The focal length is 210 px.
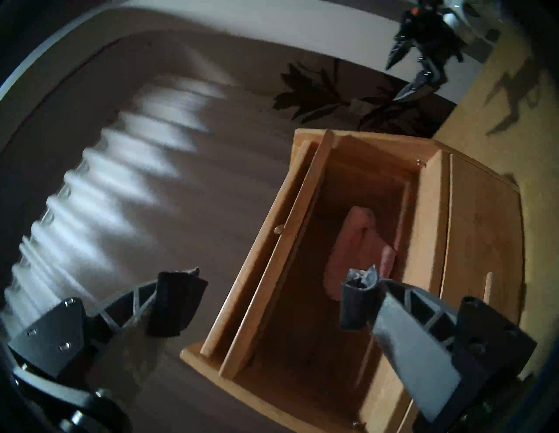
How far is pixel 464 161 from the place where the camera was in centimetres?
27.5

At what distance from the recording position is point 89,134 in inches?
63.12

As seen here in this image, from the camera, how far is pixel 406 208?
341 millimetres

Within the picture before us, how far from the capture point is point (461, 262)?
215 millimetres

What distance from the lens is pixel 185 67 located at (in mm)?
1897

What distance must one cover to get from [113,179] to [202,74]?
51.60 inches

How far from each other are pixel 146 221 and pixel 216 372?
1.277 meters

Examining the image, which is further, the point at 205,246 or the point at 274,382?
the point at 205,246

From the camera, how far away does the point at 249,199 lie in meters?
1.301

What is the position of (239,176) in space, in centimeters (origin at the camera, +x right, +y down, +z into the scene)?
(-24.4, -25.3, 137.1)

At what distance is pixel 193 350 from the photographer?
0.252 m

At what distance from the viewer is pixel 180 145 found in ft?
4.997

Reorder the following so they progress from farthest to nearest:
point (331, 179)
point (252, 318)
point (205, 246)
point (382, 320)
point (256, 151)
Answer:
1. point (256, 151)
2. point (205, 246)
3. point (331, 179)
4. point (252, 318)
5. point (382, 320)

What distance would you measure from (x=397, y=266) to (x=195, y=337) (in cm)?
103.1

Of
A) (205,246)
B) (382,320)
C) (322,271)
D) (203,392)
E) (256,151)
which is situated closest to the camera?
(382,320)

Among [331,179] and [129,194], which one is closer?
[331,179]

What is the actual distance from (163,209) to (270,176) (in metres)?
0.704

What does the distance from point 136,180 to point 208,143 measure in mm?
568

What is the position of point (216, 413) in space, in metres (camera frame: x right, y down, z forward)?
(-0.273, 0.902, 0.812)

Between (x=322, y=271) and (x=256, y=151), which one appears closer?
(x=322, y=271)

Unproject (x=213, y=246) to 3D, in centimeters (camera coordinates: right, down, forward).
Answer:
(-36.1, 17.8, 118.8)

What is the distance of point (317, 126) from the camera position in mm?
1530

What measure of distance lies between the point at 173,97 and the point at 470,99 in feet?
6.623
